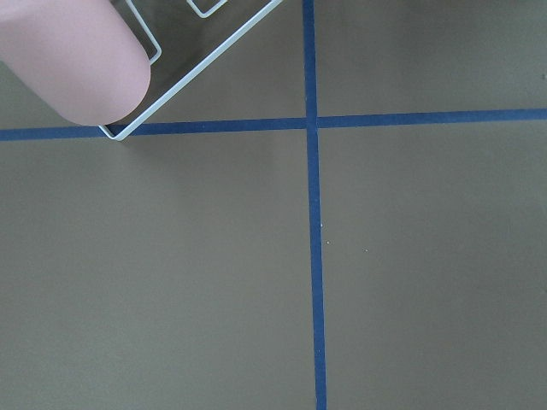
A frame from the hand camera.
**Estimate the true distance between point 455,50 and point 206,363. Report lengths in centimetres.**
35.2 cm

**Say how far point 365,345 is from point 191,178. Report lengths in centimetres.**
21.6 cm

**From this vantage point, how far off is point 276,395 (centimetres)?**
35.9 cm

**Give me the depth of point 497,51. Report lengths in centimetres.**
34.3 cm

